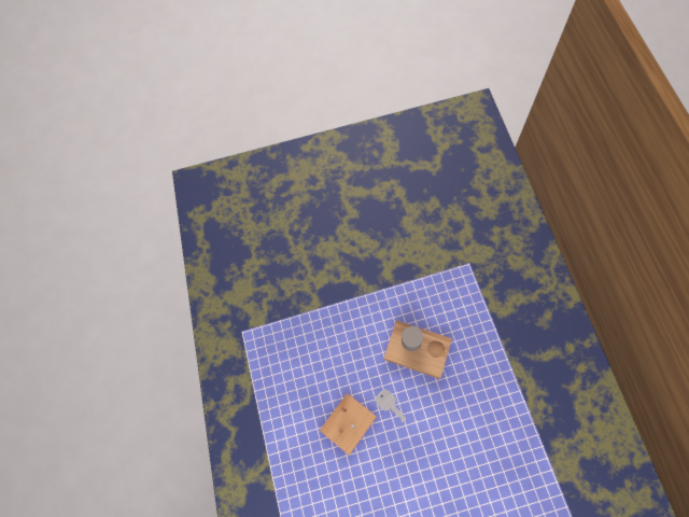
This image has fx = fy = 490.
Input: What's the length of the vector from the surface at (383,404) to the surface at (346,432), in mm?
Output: approx. 68 mm
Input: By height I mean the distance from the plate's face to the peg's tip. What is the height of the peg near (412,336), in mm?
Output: approx. 34 mm
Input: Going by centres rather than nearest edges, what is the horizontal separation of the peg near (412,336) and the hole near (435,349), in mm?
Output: approx. 38 mm
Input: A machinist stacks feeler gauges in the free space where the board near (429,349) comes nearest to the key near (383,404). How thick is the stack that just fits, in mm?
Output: approx. 41 mm
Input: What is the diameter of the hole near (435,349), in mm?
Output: approx. 25 mm
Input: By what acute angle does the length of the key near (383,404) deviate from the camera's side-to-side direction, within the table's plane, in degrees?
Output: approx. 47 degrees
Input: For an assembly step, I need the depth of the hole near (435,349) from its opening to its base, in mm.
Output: approx. 7 mm
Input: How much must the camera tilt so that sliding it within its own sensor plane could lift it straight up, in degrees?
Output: approx. 69 degrees
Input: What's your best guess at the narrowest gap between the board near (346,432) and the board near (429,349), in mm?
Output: approx. 73 mm
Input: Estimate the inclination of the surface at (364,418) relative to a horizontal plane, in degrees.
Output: approx. 0 degrees
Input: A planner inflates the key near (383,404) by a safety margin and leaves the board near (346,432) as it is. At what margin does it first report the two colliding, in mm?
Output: approx. 13 mm
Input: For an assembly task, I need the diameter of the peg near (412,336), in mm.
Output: approx. 31 mm
